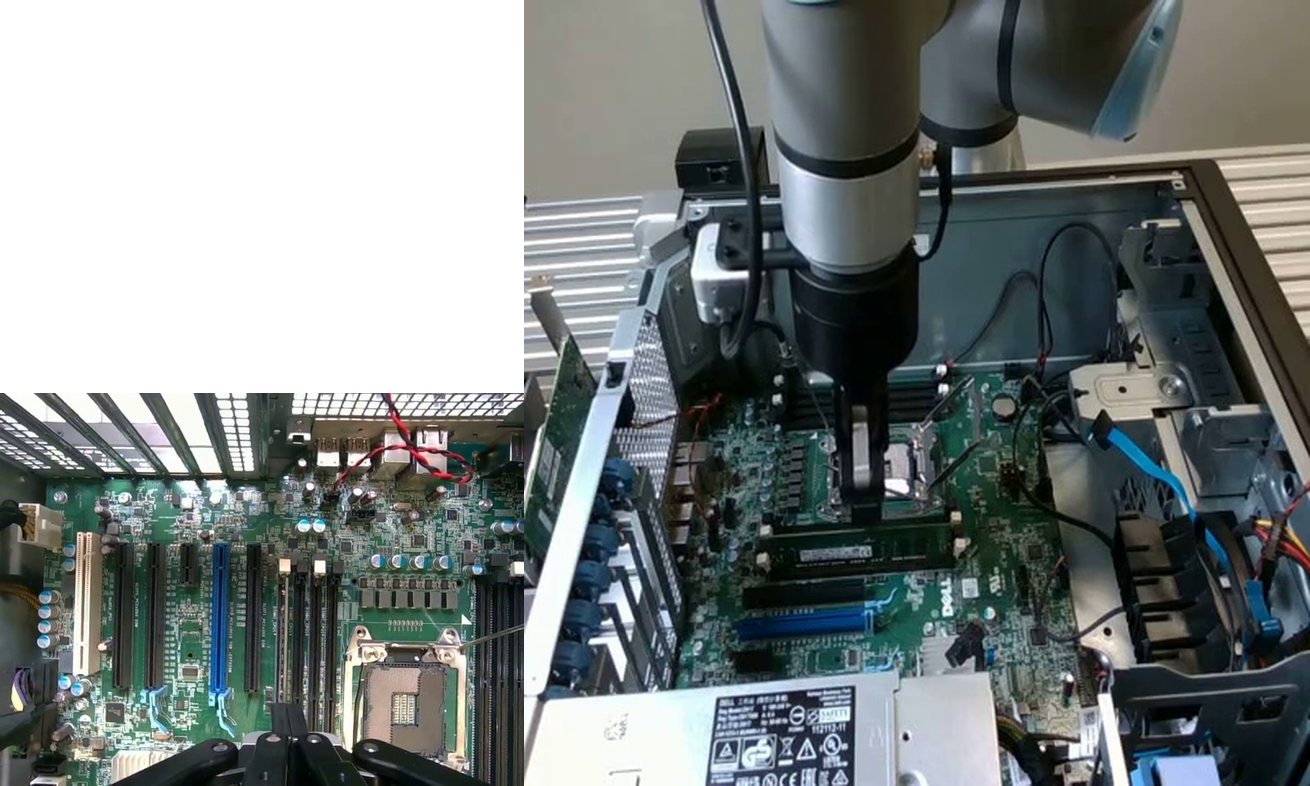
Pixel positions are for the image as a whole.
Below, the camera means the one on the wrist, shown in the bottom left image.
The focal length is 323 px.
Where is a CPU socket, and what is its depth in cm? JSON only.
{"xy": [406, 700], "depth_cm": 20.0}
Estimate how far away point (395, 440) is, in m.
0.176
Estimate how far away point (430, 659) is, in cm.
20.0
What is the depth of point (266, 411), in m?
0.134
